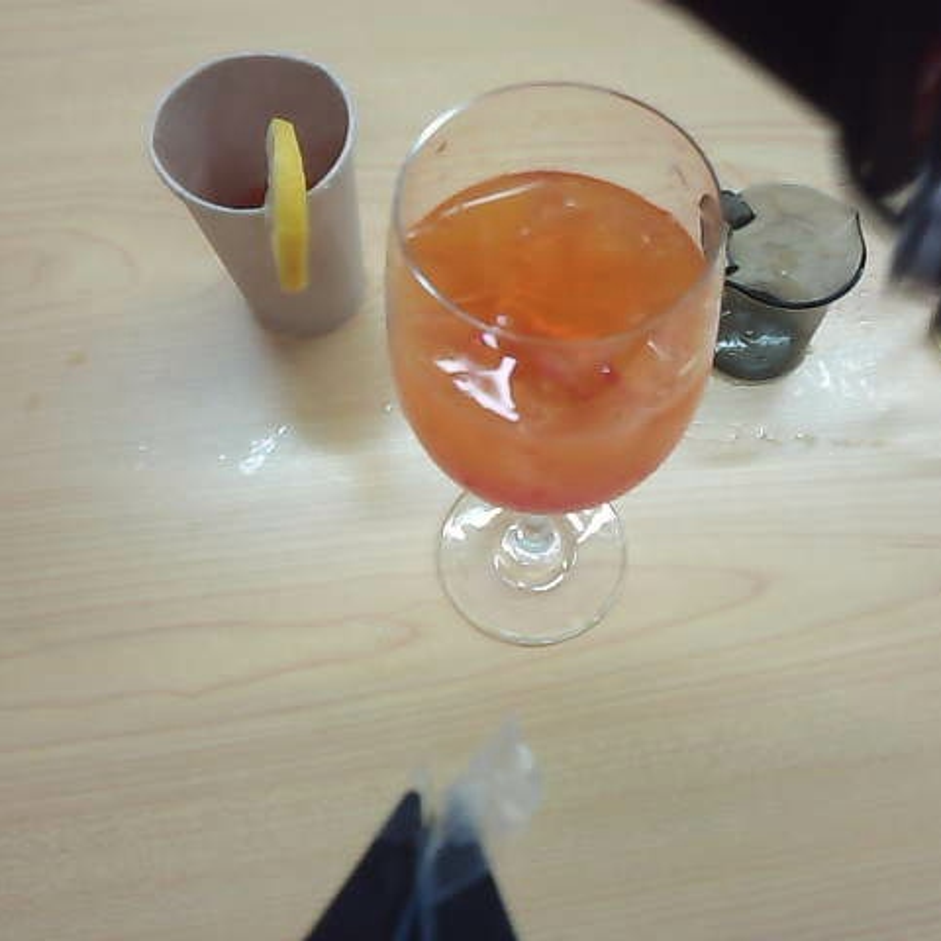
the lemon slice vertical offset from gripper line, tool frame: 0.022 m up
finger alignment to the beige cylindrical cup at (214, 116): 0.109 m left, then 0.033 m up
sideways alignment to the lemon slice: 0.063 m left
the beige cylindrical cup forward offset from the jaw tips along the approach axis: 0.298 m
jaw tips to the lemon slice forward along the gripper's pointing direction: 0.219 m
